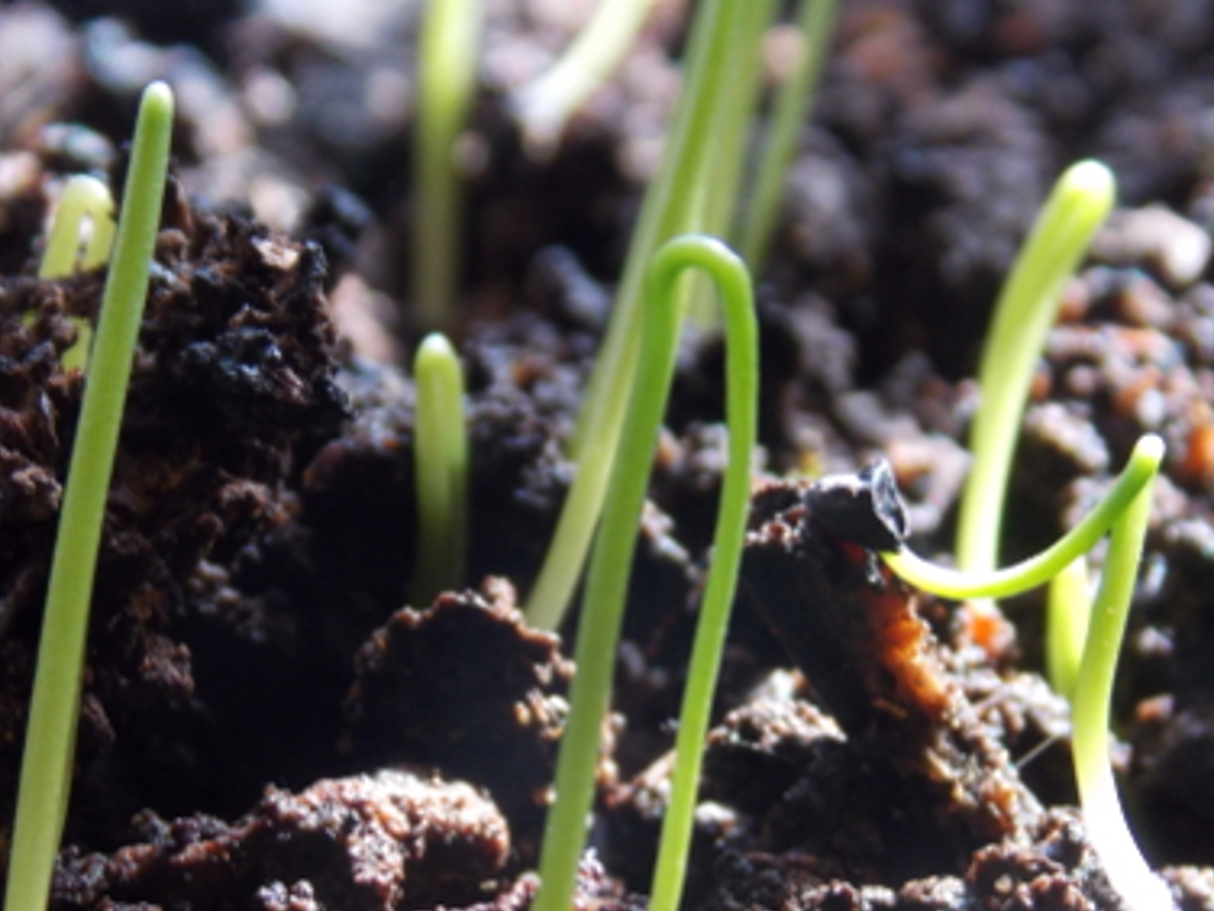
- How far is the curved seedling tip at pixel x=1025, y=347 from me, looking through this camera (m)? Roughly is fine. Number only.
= 0.09
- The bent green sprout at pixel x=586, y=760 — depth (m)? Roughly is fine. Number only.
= 0.06
